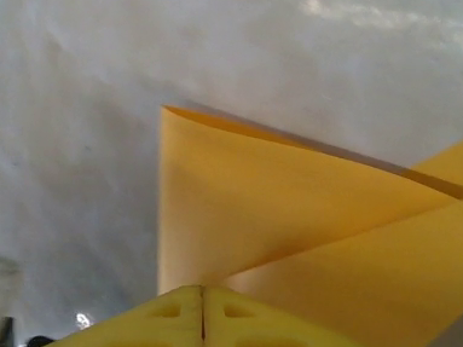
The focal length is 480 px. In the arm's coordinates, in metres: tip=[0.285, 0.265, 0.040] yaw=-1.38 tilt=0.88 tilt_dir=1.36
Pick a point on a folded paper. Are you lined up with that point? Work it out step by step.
Folded paper: pixel (295, 200)
Going straight down, the gripper lands at: (276, 276)
Gap right in the image ≈ 0.005 m
Gap up in the image ≈ 0.018 m
Image right, in the arm's axes = (cos(yaw), sin(yaw)) = (cos(-1.38), sin(-1.38)) = (0.190, -0.982)
Image up, in the arm's axes = (-sin(yaw), cos(yaw)) = (0.982, 0.190)
Move = gap right × image right + gap up × image up = 0.005 × (0.190, -0.982) + 0.018 × (0.982, 0.190) = (0.019, -0.001) m
New position = tip + move = (0.285, 0.265) + (0.019, -0.001) = (0.304, 0.264) m
Distance to move = √(0.019² + (-0.001)²) = 0.019 m
Lined up (within 0.02 m)? 0.019 < 0.02, so yes
